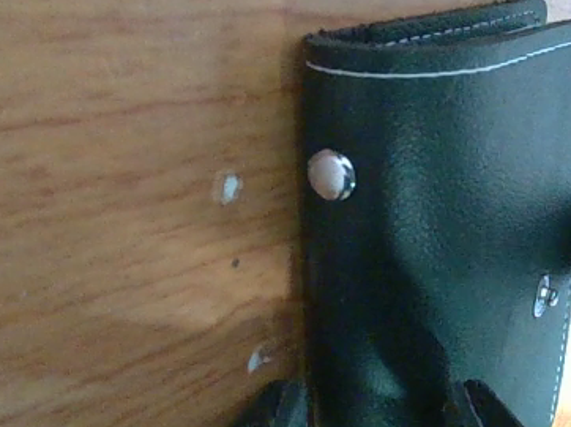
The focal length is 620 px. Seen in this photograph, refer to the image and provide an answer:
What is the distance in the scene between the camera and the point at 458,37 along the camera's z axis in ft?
0.308

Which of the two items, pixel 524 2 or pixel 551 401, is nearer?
pixel 524 2

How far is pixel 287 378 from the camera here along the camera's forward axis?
9.7 centimetres

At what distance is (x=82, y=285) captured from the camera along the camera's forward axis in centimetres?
6.7

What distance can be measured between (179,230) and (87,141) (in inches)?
0.63

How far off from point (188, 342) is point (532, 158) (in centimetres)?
6.0

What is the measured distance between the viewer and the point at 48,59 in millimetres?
58

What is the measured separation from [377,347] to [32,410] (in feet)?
0.139

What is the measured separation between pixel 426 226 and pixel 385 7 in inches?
1.32

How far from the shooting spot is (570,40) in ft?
0.311

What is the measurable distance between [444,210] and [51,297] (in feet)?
0.157

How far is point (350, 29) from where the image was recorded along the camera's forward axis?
0.082 meters

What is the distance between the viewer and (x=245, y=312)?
0.282 ft

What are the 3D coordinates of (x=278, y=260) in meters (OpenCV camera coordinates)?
(-0.001, 0.007, 0.088)

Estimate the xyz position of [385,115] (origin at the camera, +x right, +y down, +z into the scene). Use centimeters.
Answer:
(1.2, -1.2, 7.2)

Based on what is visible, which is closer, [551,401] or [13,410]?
[13,410]

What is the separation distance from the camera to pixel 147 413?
78 mm

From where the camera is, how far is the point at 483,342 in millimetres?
99

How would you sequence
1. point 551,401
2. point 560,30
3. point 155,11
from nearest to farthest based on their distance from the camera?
point 155,11
point 560,30
point 551,401

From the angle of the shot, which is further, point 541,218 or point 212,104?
point 541,218

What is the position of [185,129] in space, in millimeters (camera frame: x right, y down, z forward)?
(-11, -9, 70)

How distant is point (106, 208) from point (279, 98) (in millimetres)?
26

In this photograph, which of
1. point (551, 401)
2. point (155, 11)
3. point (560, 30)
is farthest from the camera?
point (551, 401)
